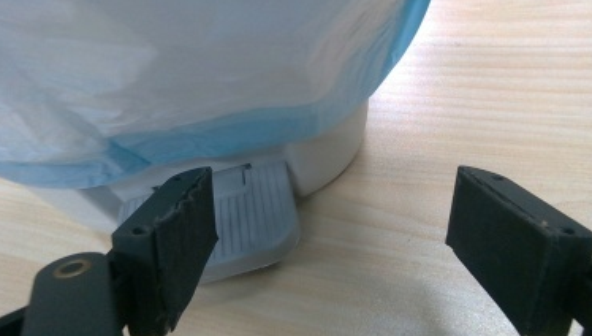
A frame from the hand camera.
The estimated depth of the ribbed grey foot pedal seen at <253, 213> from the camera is 12.8 centimeters.
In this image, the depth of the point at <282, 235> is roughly 12.2 centimeters.
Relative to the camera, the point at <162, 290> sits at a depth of 6.7 centimeters.
